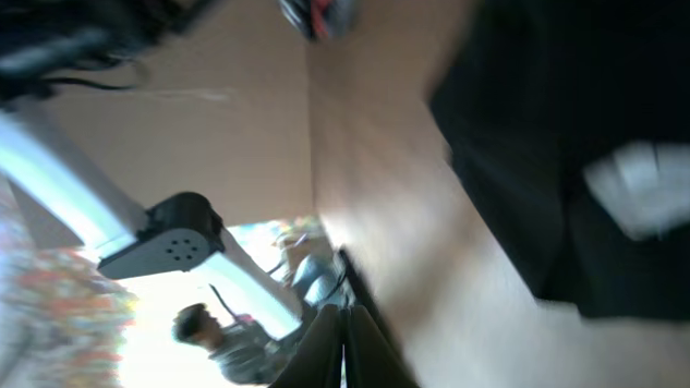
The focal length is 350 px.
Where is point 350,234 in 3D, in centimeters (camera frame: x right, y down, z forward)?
(1.1, 8.3, 72.5)

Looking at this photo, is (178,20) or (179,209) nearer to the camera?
(178,20)

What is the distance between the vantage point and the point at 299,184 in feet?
3.568

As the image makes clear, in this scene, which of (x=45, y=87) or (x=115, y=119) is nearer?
(x=45, y=87)

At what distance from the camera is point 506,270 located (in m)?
0.274

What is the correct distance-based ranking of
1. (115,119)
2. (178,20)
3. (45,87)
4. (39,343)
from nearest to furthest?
(178,20), (45,87), (115,119), (39,343)

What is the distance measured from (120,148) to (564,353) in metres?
1.021

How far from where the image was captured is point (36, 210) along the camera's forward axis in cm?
84.1

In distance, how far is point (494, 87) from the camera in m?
0.171

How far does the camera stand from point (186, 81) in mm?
900

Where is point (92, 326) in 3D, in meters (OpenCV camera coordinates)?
(-1.789, 0.937, 2.469)

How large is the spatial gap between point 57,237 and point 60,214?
25.99 inches

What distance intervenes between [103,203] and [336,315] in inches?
16.02

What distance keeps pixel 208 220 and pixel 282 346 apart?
0.257 metres

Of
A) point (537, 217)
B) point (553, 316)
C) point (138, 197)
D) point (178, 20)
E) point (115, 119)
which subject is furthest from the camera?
point (138, 197)

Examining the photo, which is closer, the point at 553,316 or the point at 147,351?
the point at 553,316

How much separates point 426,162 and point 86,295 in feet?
9.293

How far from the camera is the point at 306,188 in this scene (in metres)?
1.098

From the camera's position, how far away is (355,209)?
26.16 inches

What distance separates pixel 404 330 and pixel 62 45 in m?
0.502

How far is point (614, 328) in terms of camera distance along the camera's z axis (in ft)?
0.635

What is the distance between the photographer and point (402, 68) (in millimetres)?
403

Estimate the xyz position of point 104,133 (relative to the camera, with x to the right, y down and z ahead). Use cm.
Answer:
(-61.3, -15.4, 88.7)
